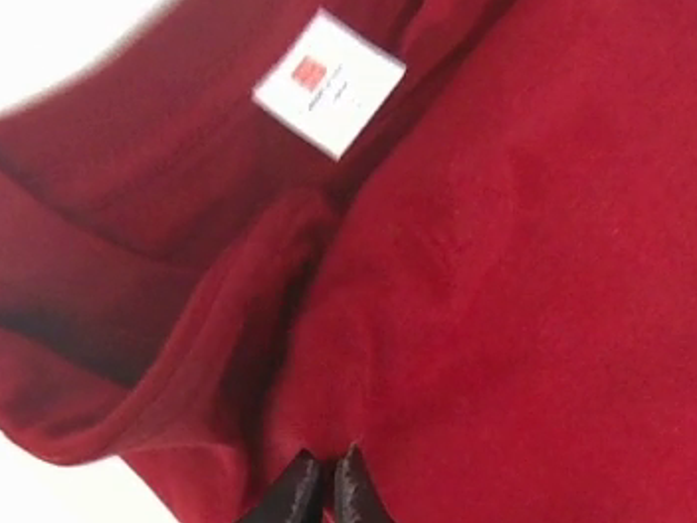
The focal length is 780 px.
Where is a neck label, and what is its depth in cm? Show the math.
Pixel: (329, 82)
Edges: (292, 131), (363, 39)
Size in the image = √((363 - 292)² + (131 - 39)²) = 116 px
True size ≈ 2.7 cm
Distance from the camera = focal length × true size / size in the image = 780 × 2.7 / 116 = 18.2 cm
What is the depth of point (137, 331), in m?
0.18
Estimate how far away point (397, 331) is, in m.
0.19
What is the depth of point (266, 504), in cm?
11.1
